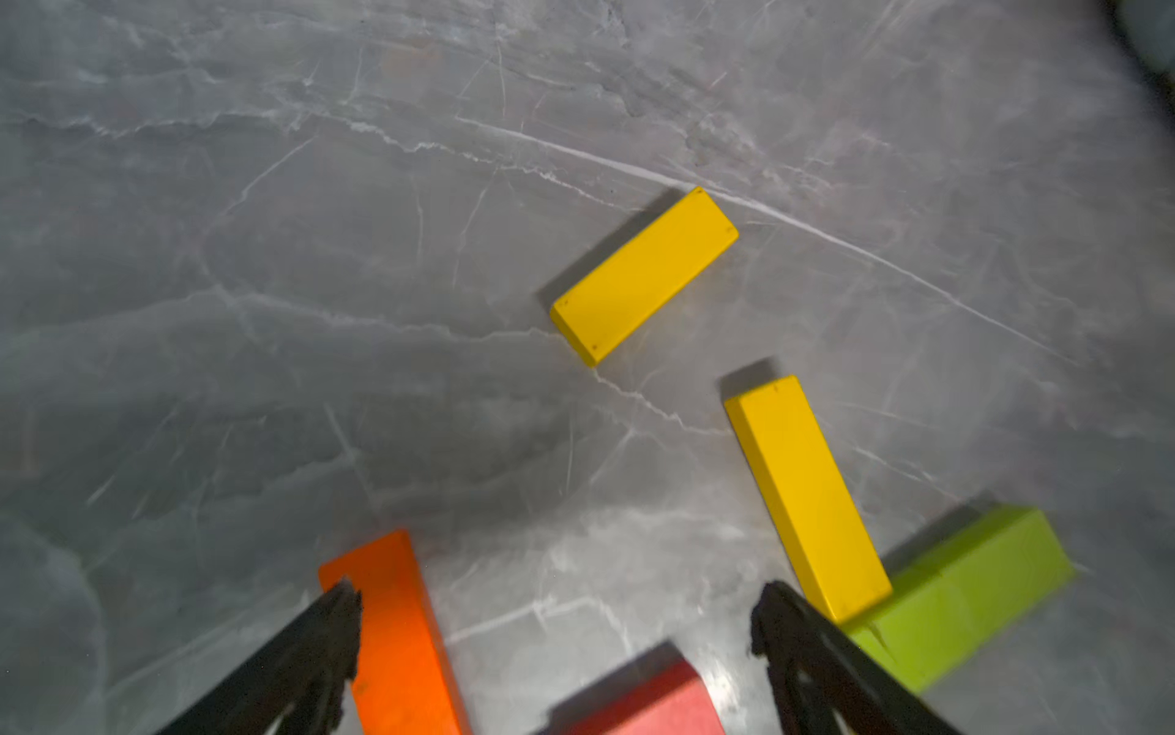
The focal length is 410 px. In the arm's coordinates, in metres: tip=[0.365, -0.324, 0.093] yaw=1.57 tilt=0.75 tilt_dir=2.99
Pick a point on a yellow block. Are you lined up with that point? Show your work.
Yellow block: at (650, 269)
Going straight down, the gripper lands at: (543, 554)
Error right in the picture ≈ 0.045 m
Error up in the picture ≈ 0.111 m
Picture right, in the arm's axes = (cos(yaw), sin(yaw)) = (cos(1.57), sin(1.57)) = (0.001, 1.000)
Picture up, in the arm's axes = (-sin(yaw), cos(yaw)) = (-1.000, 0.001)
Move = error right × picture right + error up × picture up = 0.045 × (0.001, 1.000) + 0.111 × (-1.000, 0.001) = (-0.111, 0.045) m
New position = tip + move = (0.365, -0.324) + (-0.111, 0.045) = (0.254, -0.279) m
Length of the move = √((-0.111)² + 0.045²) = 0.120 m
Lined up (within 0.02 m)? 0.120 ≥ 0.02, so no
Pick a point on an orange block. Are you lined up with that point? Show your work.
Orange block: at (401, 687)
Going straight down, the gripper lands at: (543, 554)
Error right in the picture ≈ -0.049 m
Error up in the picture ≈ -0.037 m
Picture right, in the arm's axes = (cos(yaw), sin(yaw)) = (cos(1.57), sin(1.57)) = (0.001, 1.000)
Picture up, in the arm's axes = (-sin(yaw), cos(yaw)) = (-1.000, 0.001)
Move = error right × picture right + error up × picture up = -0.049 × (0.001, 1.000) + (-0.037) × (-1.000, 0.001) = (0.037, -0.049) m
New position = tip + move = (0.365, -0.324) + (0.037, -0.049) = (0.402, -0.373) m
Length of the move = √(0.037² + (-0.049)²) = 0.061 m
Lined up (within 0.02 m)? 0.061 ≥ 0.02, so no
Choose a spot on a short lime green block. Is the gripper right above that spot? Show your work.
Short lime green block: at (1001, 565)
Going straight down, the gripper lands at: (543, 554)
Error right in the picture ≈ 0.195 m
Error up in the picture ≈ -0.008 m
Picture right, in the arm's axes = (cos(yaw), sin(yaw)) = (cos(1.57), sin(1.57)) = (0.001, 1.000)
Picture up, in the arm's axes = (-sin(yaw), cos(yaw)) = (-1.000, 0.001)
Move = error right × picture right + error up × picture up = 0.195 × (0.001, 1.000) + (-0.008) × (-1.000, 0.001) = (0.008, 0.195) m
New position = tip + move = (0.365, -0.324) + (0.008, 0.195) = (0.373, -0.129) m
Length of the move = √(0.008² + 0.195²) = 0.195 m
Lined up (within 0.02 m)? 0.195 ≥ 0.02, so no
